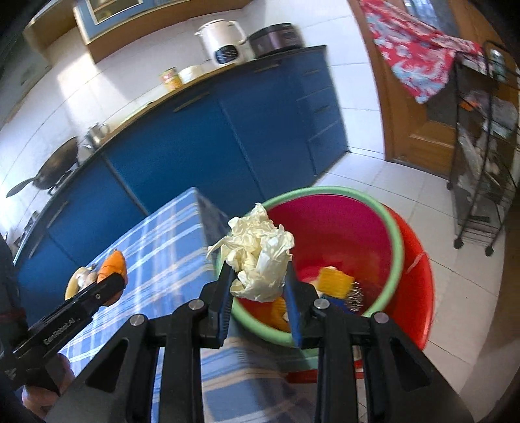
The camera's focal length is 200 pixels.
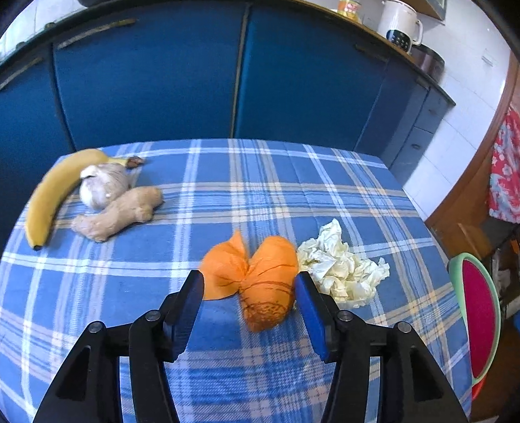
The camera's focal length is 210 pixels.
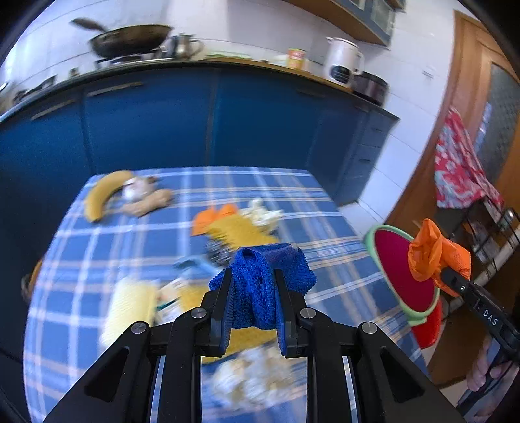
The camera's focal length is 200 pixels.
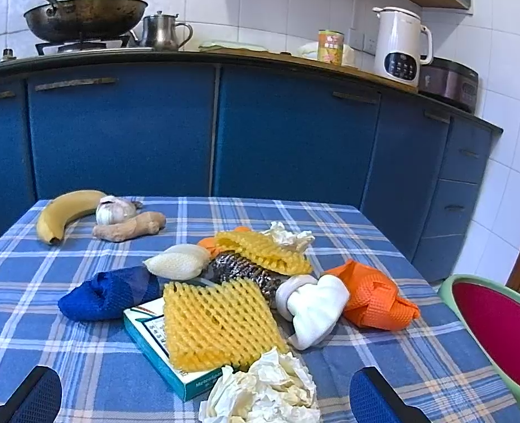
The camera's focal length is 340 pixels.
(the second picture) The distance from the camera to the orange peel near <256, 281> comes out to five inches.
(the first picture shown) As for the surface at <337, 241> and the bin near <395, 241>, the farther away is the surface at <337, 241>.
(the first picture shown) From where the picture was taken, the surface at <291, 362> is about thirteen inches away.
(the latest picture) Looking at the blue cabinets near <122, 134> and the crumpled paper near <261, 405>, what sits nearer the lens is the crumpled paper.
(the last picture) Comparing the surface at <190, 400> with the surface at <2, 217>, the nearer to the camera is the surface at <190, 400>.
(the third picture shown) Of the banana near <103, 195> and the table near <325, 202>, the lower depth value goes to the banana.
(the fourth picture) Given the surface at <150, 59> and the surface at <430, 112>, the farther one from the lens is the surface at <430, 112>.
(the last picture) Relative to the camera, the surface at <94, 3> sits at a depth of twenty-four inches.
